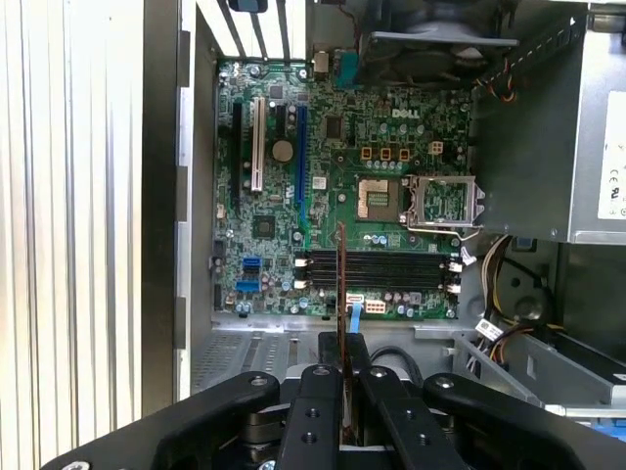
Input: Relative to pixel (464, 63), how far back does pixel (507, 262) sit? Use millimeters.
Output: About 128 millimeters
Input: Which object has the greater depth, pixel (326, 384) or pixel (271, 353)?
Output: Pixel (271, 353)
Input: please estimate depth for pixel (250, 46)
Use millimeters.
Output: About 338 millimeters
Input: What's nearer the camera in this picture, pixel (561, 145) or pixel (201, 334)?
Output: Pixel (561, 145)
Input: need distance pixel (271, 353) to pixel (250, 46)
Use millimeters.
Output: About 269 millimeters
